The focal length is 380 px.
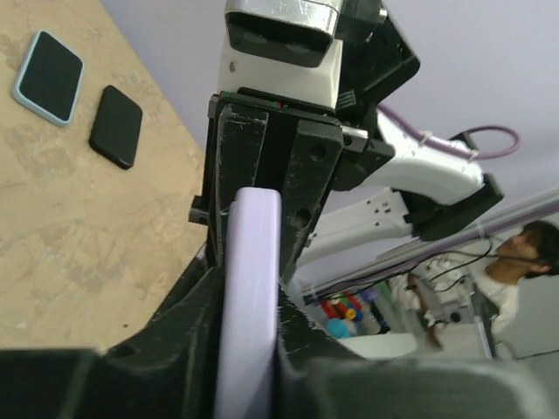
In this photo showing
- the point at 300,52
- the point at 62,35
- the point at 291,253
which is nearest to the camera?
the point at 300,52

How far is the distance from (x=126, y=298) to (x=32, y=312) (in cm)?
12.0

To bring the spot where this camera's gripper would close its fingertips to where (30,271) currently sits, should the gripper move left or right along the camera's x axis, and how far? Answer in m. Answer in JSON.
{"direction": "left", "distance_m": 0.252}

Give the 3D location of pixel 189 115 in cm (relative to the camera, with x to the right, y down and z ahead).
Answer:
(-19.4, -20.0, 79.5)

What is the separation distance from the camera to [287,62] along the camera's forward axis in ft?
0.57

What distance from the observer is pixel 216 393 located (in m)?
0.08

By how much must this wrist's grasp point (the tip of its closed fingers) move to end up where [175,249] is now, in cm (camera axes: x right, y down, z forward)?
(-15.4, 3.9, 45.5)

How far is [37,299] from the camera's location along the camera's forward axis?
1.247ft

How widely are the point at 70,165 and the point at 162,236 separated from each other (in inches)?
6.68

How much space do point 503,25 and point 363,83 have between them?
0.56 m

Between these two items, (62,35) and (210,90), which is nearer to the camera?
(62,35)

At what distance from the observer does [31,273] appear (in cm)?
38.5

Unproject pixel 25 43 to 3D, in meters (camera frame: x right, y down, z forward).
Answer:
(-0.358, -0.235, 0.511)

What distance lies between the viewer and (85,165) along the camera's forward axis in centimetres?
51.2

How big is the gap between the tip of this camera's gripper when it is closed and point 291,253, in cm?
4.6

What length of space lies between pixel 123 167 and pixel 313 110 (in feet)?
1.52

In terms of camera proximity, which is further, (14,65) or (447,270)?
(447,270)

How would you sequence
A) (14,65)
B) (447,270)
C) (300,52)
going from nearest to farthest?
1. (300,52)
2. (14,65)
3. (447,270)

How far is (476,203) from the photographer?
1.484 ft

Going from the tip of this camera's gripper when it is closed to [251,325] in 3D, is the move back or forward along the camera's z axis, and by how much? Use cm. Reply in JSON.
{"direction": "back", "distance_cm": 6.4}

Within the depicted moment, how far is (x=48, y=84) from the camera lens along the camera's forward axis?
19.66 inches

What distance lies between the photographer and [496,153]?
71.1 cm

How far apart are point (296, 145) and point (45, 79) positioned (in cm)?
48.9

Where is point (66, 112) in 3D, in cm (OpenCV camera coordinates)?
(-29.6, -13.6, 50.8)

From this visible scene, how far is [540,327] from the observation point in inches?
104.23

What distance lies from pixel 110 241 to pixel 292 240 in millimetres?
390
